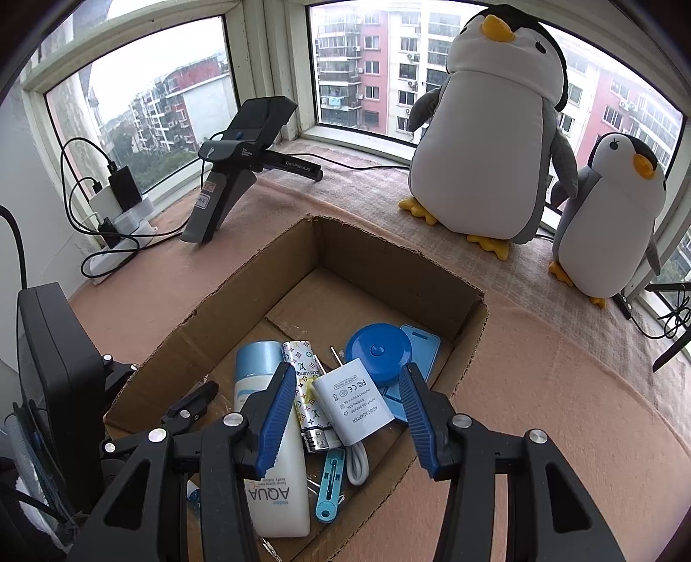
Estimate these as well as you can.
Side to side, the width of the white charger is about 36 mm.
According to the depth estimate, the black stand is 261 mm from the camera.
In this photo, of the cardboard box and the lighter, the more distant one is the cardboard box.
